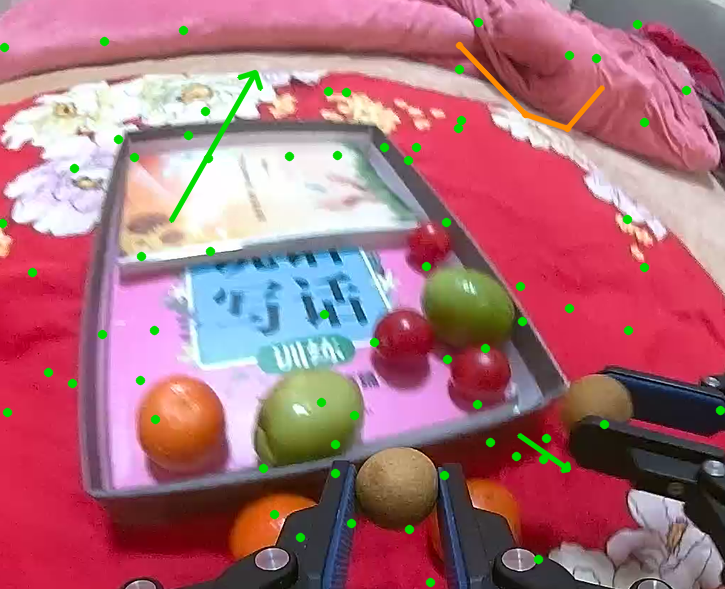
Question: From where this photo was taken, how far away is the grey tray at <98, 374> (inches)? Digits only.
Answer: 7.0

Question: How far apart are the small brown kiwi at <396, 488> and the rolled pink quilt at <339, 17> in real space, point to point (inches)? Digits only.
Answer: 29.4

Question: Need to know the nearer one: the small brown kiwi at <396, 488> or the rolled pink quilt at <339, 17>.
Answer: small brown kiwi

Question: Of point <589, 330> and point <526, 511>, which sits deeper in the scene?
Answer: point <589, 330>

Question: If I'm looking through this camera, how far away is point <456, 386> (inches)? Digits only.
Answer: 8.5

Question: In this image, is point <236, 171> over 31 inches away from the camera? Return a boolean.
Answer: False

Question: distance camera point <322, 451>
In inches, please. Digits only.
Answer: 6.2

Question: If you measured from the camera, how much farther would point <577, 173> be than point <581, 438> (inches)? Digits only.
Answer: 12.9

